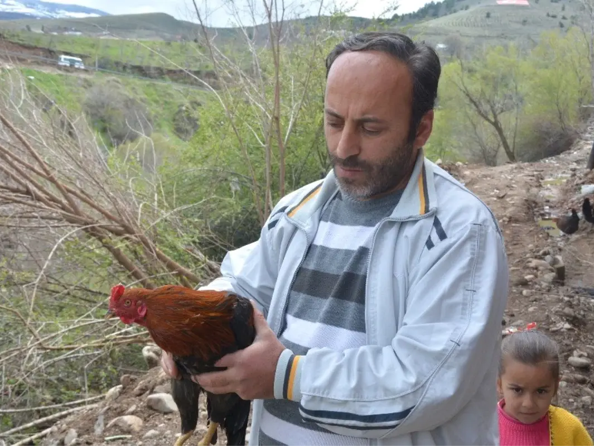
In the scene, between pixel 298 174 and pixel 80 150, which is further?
pixel 298 174

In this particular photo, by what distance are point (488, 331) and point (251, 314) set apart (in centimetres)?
79

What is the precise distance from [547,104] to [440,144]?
3.89m

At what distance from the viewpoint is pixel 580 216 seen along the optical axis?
7.53 m

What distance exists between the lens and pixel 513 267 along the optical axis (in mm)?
5792

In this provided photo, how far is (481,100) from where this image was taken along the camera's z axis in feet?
56.6

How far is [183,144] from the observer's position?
28.1 ft

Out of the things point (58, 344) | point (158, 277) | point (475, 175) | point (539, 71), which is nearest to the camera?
point (58, 344)

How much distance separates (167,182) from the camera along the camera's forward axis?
24.7 ft

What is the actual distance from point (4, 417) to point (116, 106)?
633 centimetres

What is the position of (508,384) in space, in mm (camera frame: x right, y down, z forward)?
(917, 699, 2241)

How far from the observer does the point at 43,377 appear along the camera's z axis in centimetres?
414

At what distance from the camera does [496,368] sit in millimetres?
1323

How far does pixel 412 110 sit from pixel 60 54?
8618 millimetres

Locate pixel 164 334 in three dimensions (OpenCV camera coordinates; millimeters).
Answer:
(-453, 379, 1748)

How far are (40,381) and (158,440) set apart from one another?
164 cm

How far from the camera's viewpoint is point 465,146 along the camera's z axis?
17.9m

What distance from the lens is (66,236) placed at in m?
3.91

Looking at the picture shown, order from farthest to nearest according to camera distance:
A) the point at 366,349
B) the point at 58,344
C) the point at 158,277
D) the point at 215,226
1. the point at 215,226
2. the point at 158,277
3. the point at 58,344
4. the point at 366,349

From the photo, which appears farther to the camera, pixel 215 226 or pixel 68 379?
pixel 215 226

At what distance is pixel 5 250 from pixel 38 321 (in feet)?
3.01

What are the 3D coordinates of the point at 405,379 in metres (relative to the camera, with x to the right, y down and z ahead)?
(0.24, 0.35, 1.15)
